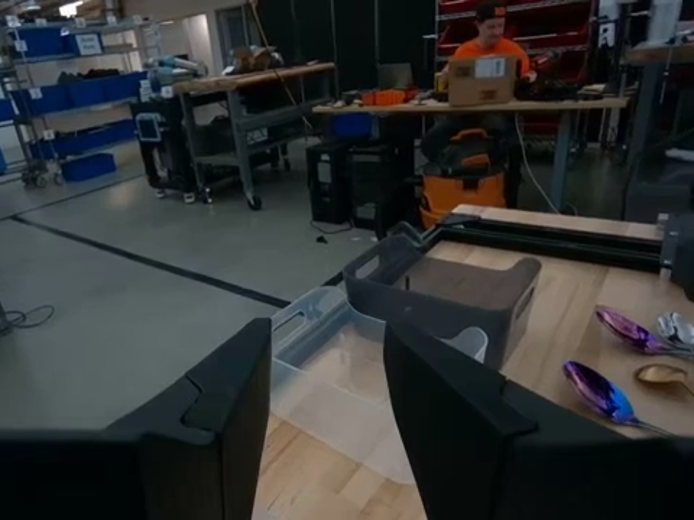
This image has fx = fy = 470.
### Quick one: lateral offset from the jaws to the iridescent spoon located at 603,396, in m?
right by 0.263 meters

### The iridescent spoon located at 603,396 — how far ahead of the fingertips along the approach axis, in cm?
approximately 25.1 centimeters

